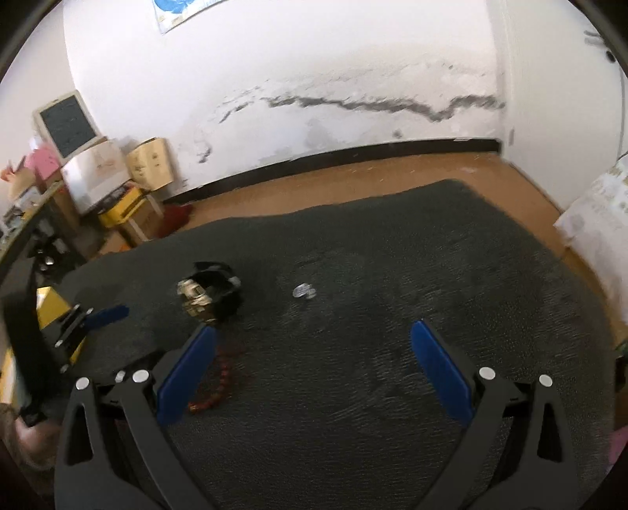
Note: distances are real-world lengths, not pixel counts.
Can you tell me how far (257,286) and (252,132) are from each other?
4.338 feet

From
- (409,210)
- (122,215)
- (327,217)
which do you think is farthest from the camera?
(122,215)

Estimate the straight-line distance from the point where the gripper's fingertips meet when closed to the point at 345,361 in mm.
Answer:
64

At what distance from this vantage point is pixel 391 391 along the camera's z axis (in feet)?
0.477

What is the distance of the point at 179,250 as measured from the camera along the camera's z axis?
1.129 ft

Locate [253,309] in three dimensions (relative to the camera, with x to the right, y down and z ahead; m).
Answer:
(-0.061, 0.051, 0.228)

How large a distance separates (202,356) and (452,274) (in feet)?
0.690

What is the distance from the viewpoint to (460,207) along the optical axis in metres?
0.264

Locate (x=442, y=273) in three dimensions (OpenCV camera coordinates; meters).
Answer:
(0.118, 0.015, 0.204)

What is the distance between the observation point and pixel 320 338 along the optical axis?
0.625 feet

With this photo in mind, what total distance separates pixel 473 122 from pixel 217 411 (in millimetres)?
1730

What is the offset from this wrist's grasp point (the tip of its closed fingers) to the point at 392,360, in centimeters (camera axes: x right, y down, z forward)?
(5.6, 4.1, 3.3)

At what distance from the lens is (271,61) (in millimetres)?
963

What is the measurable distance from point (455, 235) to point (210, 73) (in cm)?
148.3

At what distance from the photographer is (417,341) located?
10.4cm

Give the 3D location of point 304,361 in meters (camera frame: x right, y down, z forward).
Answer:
(-0.009, 0.082, 0.180)

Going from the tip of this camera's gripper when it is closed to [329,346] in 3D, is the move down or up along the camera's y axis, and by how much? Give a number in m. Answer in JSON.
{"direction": "down", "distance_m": 0.035}

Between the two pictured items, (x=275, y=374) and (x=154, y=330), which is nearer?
(x=275, y=374)

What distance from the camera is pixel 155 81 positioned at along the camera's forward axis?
3.098 feet

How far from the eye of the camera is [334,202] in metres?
1.135

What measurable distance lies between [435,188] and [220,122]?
1.375m

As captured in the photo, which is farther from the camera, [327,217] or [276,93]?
[276,93]

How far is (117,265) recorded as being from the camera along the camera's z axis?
1.263 feet

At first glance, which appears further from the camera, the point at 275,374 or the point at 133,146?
the point at 133,146

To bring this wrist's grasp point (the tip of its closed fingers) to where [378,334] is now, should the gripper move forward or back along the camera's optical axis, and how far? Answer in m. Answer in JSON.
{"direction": "forward", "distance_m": 0.052}

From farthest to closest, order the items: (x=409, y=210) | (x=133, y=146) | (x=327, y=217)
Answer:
1. (x=133, y=146)
2. (x=327, y=217)
3. (x=409, y=210)

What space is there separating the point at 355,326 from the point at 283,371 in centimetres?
7.0
